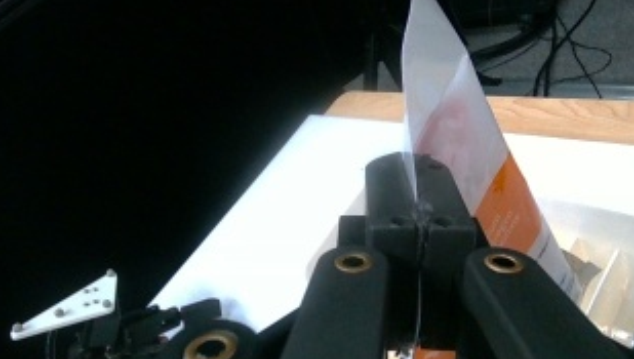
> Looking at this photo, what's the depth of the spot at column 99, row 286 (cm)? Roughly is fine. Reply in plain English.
Seen from the camera, the spot at column 99, row 286 lies at a depth of 43cm.
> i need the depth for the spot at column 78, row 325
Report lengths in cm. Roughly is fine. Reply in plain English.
The range from the camera to the spot at column 78, row 325 is 41cm.
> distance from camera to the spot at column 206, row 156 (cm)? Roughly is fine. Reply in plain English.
The spot at column 206, row 156 lies at roughly 127cm from the camera.
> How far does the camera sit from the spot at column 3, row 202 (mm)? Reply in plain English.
The camera is separated from the spot at column 3, row 202 by 1009mm.
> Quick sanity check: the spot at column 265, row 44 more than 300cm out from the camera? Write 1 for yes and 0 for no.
0
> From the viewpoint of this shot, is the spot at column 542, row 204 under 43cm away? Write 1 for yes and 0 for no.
1
